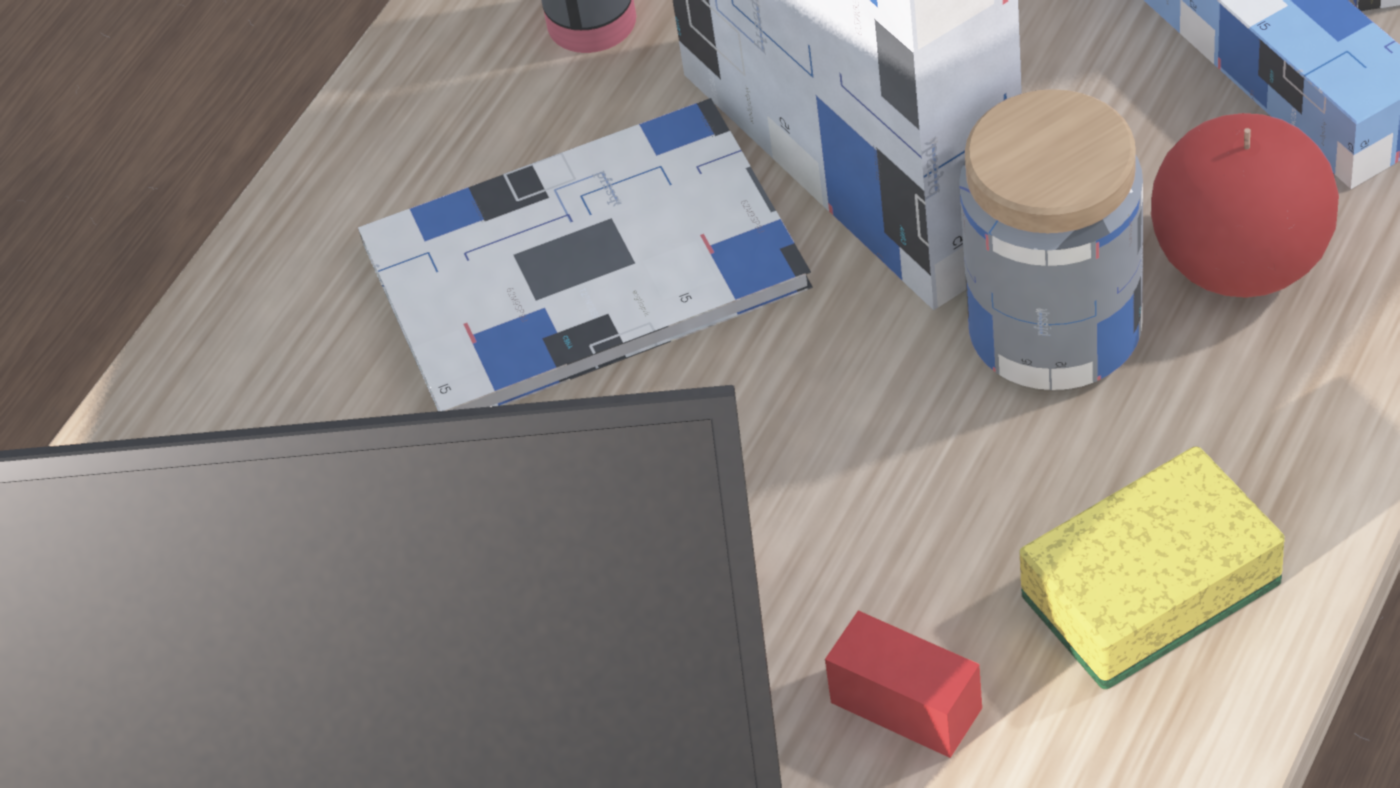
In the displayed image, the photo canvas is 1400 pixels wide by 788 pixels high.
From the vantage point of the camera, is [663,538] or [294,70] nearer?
[663,538]

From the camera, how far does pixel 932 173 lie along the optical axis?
1277 mm

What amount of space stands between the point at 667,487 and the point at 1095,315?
0.26 metres

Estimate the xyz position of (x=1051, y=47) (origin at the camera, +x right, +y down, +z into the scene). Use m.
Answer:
(0.163, -0.160, 1.432)

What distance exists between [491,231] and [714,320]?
0.369ft

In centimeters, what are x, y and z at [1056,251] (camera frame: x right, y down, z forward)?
(14.2, -5.7, 123.1)

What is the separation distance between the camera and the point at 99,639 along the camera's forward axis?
3.653 feet

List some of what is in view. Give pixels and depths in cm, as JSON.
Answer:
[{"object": "block", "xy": [904, 683], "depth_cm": 118.8}, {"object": "jar", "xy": [1052, 239], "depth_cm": 123.0}]

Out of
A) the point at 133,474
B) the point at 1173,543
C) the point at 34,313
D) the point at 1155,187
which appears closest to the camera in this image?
the point at 133,474

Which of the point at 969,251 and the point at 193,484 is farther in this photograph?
the point at 969,251

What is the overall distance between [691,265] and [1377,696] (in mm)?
777

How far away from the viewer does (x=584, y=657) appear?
1.11 meters

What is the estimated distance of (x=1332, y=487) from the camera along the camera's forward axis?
1262 mm

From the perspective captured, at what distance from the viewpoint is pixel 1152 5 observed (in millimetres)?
1438

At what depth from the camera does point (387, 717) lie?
112.6cm

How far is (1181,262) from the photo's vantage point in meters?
1.30

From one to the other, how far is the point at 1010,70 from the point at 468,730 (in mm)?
358

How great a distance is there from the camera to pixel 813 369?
4.362 ft
